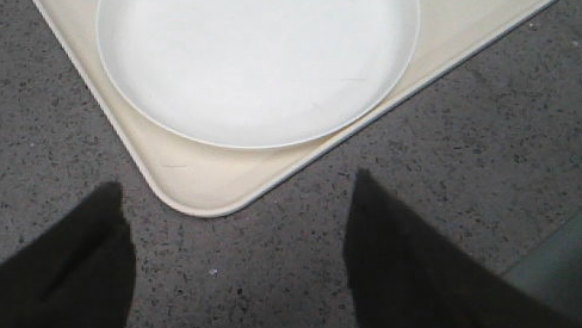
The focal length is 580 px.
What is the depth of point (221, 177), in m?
0.302
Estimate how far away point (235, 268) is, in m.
0.279
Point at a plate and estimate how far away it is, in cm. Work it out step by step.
Location: (260, 18)
Edge pixels: (97, 22), (419, 22)
Size in pixels = 419 - 97 = 322 px
Actual size: about 18.3 cm
Distance = focal length * actual size / size in pixels = 580 * 18.3 / 322 = 33.0 cm
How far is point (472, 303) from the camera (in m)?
0.075
